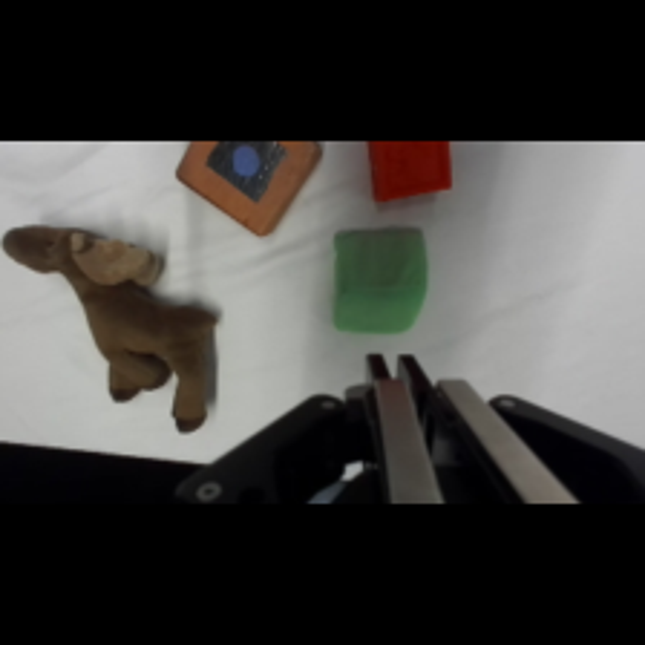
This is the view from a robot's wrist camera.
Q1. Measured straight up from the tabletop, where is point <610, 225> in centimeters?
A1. 0.0

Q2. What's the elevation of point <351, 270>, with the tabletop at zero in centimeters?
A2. 3.8

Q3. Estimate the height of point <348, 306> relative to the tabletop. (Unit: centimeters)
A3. 4.2

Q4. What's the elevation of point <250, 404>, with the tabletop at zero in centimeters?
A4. 0.0

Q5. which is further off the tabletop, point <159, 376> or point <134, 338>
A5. point <134, 338>

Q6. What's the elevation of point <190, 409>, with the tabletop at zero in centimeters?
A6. 4.6

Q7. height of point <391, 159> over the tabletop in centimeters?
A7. 5.3

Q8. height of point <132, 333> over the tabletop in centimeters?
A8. 5.4

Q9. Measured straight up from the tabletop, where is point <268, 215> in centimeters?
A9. 3.8

